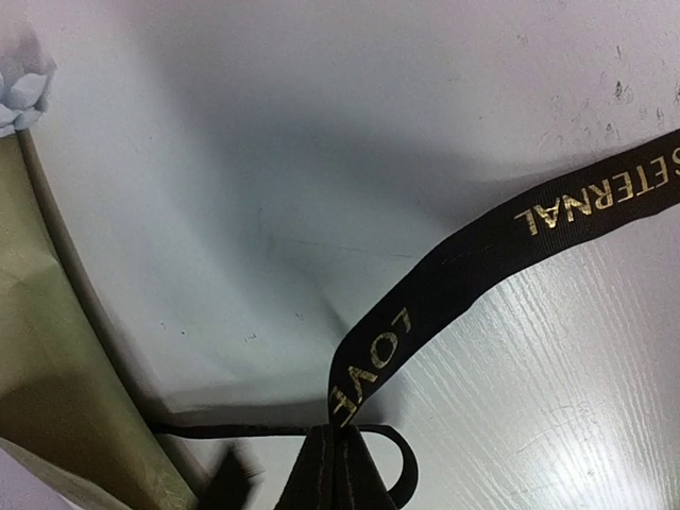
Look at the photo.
Do you think the paper at column 53, row 372 or the gold-lettered ribbon at column 468, row 266 is closer to the camera?
The gold-lettered ribbon, I think.
The point at column 53, row 172 is further than the point at column 384, row 112 by how much in cm?
5.1 cm.
Camera distance of the point at column 602, row 17 in cm?
About 7.6 cm from the camera.
Distance from the gold-lettered ribbon at column 468, row 266 to the paper at column 53, row 372 in cm?
I'd say 21.8 cm.
